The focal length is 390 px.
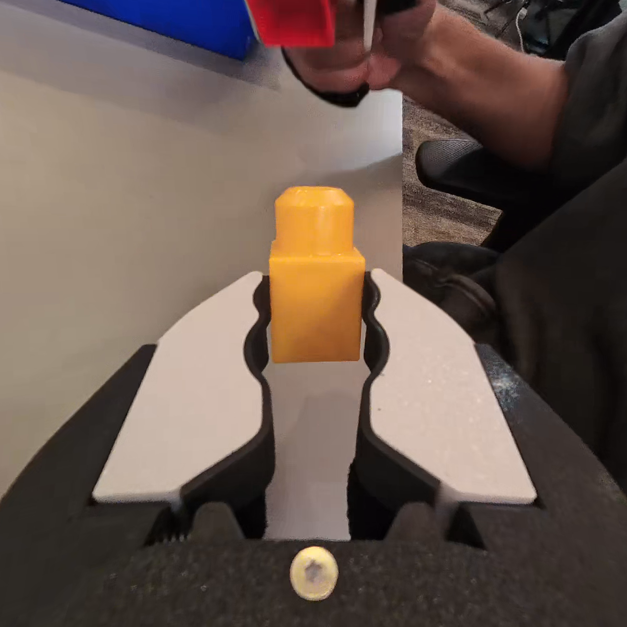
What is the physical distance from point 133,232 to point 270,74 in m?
0.23

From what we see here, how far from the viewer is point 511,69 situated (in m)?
0.33

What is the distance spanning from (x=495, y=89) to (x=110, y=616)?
1.343ft

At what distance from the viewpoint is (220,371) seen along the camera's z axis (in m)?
0.09

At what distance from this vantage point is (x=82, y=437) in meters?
0.07

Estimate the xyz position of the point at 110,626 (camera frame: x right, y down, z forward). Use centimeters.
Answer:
(-2.3, 3.6, 4.6)

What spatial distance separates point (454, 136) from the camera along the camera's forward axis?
173.4 centimetres

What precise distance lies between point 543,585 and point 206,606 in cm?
4.1

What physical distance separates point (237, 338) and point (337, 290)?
4.4 cm

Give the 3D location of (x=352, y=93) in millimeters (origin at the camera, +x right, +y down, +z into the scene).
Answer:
(26, -147, 252)

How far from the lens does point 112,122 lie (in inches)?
11.41

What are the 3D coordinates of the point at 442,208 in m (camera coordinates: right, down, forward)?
(0.499, -0.406, 1.469)

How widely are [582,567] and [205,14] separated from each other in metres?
0.43

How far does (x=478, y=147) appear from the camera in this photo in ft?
1.39

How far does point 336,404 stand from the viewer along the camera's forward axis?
0.22m

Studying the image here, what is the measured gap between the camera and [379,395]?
7.9 cm

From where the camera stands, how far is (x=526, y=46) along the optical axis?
2.52 meters

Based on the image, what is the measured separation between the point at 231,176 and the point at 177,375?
241mm
